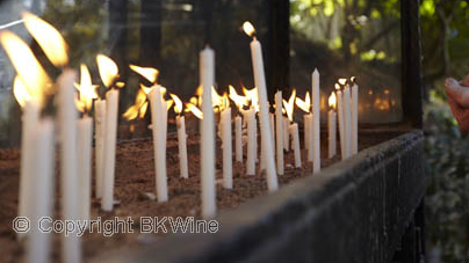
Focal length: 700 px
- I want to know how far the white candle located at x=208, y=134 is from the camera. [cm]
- 66 cm.
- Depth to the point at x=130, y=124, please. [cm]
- 143 cm.
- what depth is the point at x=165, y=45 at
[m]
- 1.58 m.
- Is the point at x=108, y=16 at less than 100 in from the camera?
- Yes.
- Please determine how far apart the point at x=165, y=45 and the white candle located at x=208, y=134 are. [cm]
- 95 cm.
